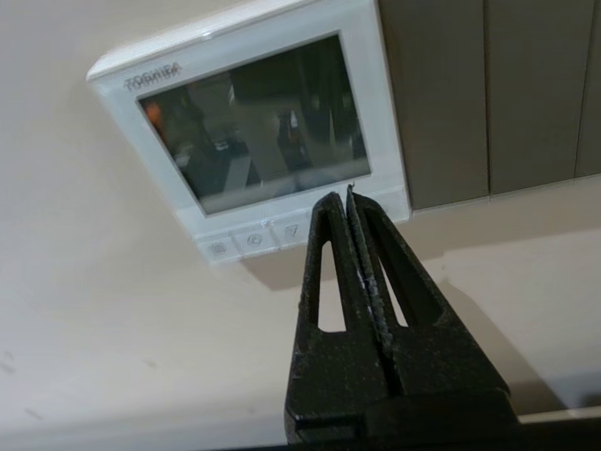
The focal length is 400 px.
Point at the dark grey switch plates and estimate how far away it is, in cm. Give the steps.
Pixel: (534, 94)
Edges: (487, 96), (583, 96)
Apparent span = 583 - 487 = 96 px
Actual span: about 2.9 cm
Distance = focal length * actual span / apparent span = 400 * 2.9 / 96 = 12.1 cm
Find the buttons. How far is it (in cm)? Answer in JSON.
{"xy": [255, 240], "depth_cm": 15.8}
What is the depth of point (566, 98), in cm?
12.1
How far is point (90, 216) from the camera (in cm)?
17.2
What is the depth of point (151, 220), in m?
0.174
